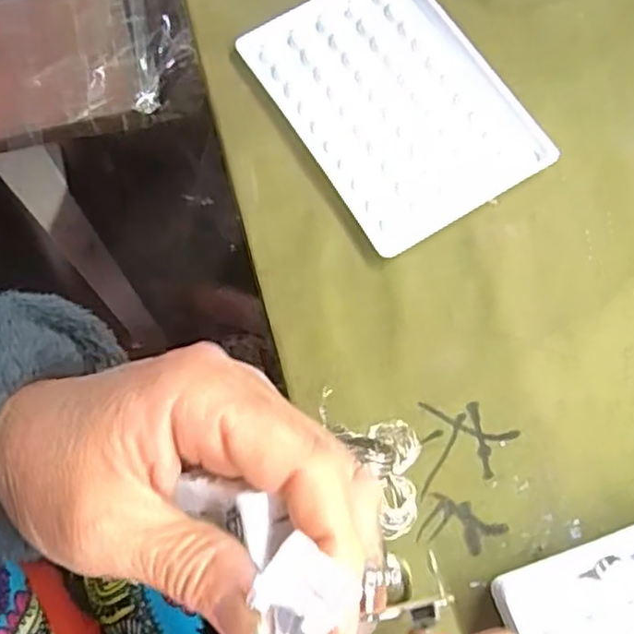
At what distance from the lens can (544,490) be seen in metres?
0.28

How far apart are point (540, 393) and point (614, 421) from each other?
0.103 feet

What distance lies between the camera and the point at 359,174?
1.040 ft

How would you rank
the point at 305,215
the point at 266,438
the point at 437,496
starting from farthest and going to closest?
the point at 305,215, the point at 437,496, the point at 266,438

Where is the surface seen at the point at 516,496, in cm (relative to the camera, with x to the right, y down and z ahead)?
(8.0, 7.2, 27.8)

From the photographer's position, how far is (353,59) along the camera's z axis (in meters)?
0.34

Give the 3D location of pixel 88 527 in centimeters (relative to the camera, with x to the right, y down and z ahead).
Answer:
(-5.9, 5.4, 17.6)

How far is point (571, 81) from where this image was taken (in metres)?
0.34

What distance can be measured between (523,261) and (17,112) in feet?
0.90

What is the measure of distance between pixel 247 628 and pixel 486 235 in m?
0.20

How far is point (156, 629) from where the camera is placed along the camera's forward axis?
35.0 cm

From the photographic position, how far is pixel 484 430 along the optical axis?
286mm

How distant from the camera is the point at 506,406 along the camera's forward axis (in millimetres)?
288

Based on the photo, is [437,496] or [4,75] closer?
[437,496]

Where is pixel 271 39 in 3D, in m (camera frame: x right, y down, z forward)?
(-0.022, -0.133, 0.335)

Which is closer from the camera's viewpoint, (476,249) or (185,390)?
(185,390)

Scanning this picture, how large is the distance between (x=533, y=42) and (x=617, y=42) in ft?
0.13

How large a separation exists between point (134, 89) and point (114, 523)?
0.28m

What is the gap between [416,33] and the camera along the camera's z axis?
0.34m

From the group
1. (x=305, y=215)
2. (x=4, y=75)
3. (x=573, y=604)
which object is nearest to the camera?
(x=573, y=604)

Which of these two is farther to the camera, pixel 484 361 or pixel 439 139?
pixel 439 139

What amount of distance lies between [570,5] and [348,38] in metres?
0.11

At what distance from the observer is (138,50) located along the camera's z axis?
1.259 ft
